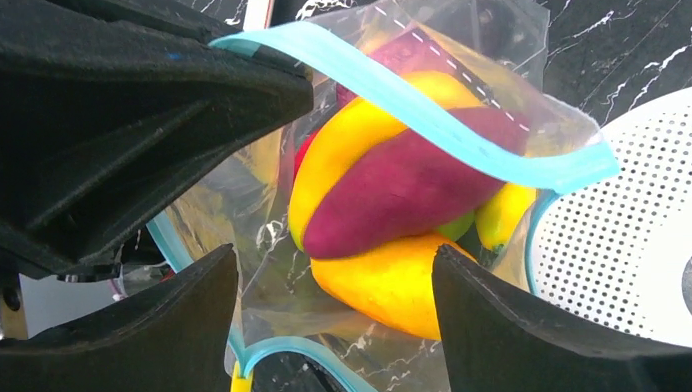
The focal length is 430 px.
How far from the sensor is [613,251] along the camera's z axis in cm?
22.0

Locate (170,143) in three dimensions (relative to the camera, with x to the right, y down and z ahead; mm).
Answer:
(-44, -13, 109)

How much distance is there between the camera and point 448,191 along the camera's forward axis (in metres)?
0.186

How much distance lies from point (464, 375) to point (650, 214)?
0.535 feet

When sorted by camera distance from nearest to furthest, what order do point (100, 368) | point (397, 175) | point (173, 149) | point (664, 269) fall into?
point (100, 368)
point (173, 149)
point (397, 175)
point (664, 269)

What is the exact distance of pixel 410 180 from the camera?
0.611 feet

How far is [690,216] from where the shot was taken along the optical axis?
8.15 inches

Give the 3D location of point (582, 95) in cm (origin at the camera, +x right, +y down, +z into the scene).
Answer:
(16.2, -6.9, 29.7)

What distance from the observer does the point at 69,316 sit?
0.558 meters

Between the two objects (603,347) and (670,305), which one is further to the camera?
(670,305)

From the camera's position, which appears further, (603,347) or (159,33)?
(159,33)

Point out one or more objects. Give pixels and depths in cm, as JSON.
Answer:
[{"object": "purple eggplant", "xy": [405, 193], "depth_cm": 18.9}]

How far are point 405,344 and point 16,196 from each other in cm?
29.5

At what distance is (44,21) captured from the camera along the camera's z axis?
6.9cm

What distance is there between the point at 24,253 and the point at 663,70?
340 millimetres

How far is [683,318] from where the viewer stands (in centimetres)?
20.4

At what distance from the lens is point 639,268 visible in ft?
0.704

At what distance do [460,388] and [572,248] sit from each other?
0.148 meters
